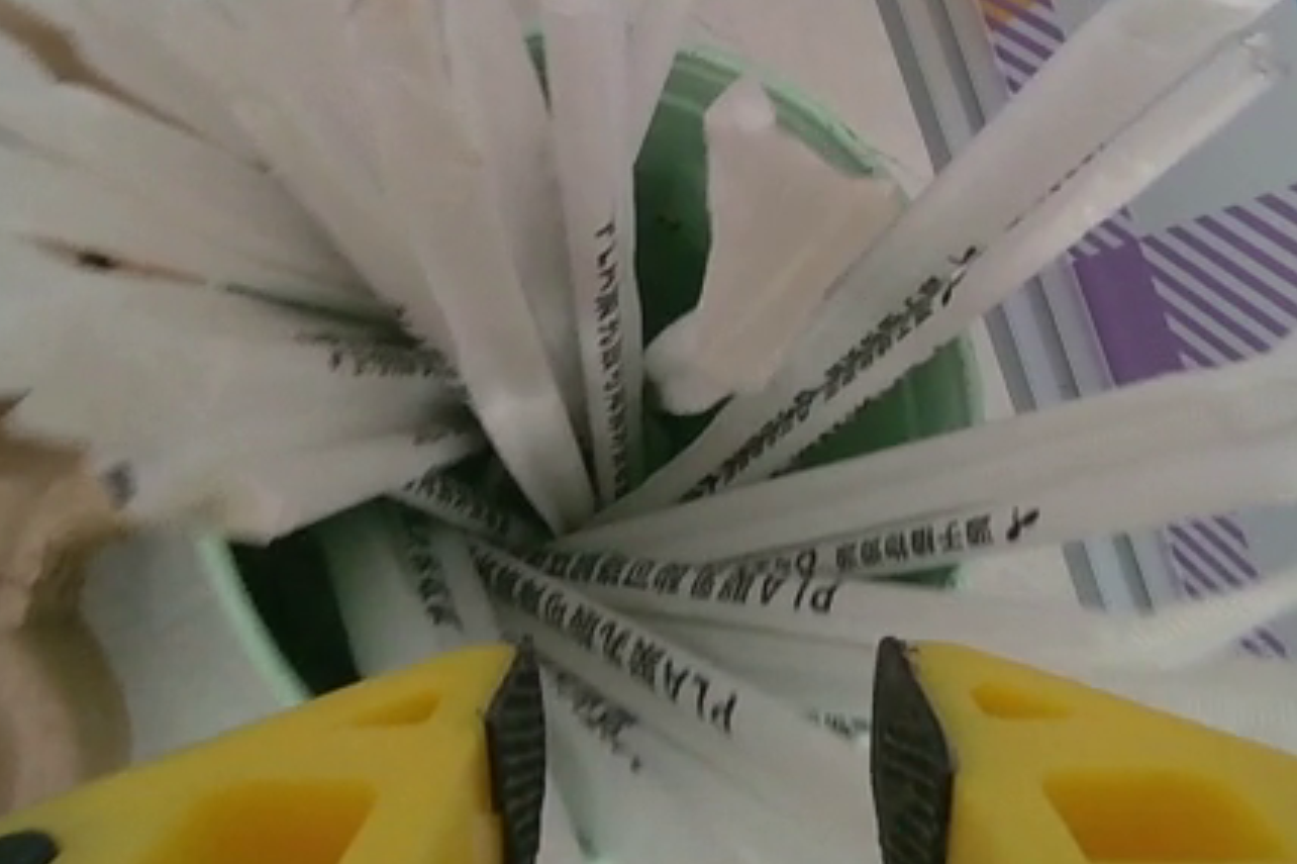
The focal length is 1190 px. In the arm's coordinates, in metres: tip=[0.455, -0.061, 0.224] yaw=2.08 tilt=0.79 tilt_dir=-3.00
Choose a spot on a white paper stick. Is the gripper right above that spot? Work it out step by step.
White paper stick: pixel (759, 265)
Going straight down, the gripper lands at: (404, 626)
Error right in the picture ≈ 0.022 m
Error up in the picture ≈ 0.048 m
Picture right, in the arm's axes = (cos(yaw), sin(yaw)) = (cos(2.08), sin(2.08)) = (-0.487, 0.873)
Picture up, in the arm's axes = (-sin(yaw), cos(yaw)) = (-0.873, -0.487)
Move = error right × picture right + error up × picture up = 0.022 × (-0.487, 0.873) + 0.048 × (-0.873, -0.487) = (-0.053, -0.004) m
Target = tip + move = (0.455, -0.061) + (-0.053, -0.004) = (0.402, -0.065) m
Distance to move = √((-0.053)² + (-0.004)²) = 0.053 m
Lined up (within 0.02 m)? 0.053 ≥ 0.02, so no
